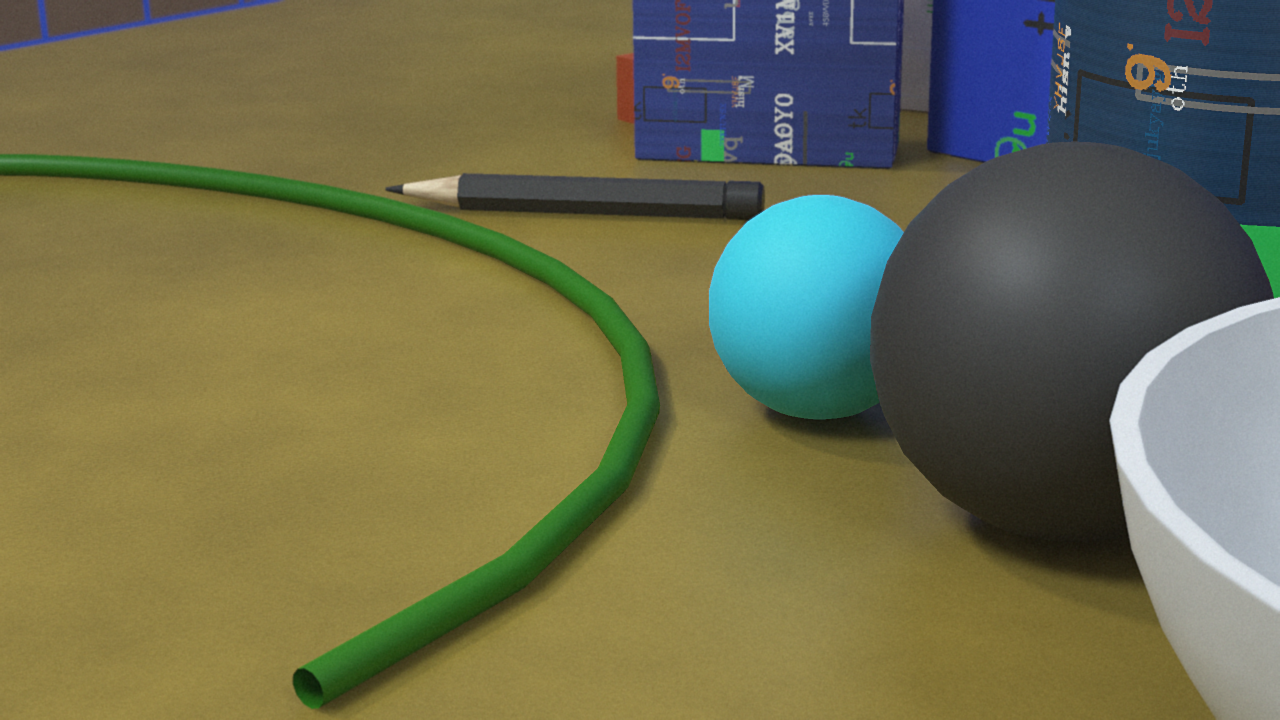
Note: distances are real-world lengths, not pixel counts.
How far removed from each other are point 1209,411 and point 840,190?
0.25m

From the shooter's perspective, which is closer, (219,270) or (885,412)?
(885,412)

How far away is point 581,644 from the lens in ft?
0.87

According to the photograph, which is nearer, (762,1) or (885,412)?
(885,412)

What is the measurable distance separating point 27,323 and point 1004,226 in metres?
0.22

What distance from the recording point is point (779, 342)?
321 millimetres

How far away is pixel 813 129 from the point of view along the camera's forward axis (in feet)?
1.65

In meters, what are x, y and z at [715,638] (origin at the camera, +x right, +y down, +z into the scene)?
(0.011, 0.039, 0.266)

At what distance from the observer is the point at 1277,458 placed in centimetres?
24.7

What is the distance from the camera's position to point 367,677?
0.25 meters

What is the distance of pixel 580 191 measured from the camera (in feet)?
1.52

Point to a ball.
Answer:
(803, 304)

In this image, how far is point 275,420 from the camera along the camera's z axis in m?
0.34

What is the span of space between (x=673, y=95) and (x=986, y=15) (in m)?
0.09

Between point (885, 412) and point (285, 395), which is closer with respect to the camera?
point (885, 412)

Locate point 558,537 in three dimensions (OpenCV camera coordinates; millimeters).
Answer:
(-12, 27, 287)

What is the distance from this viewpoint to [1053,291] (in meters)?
0.26

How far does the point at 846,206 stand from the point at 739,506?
0.190 ft
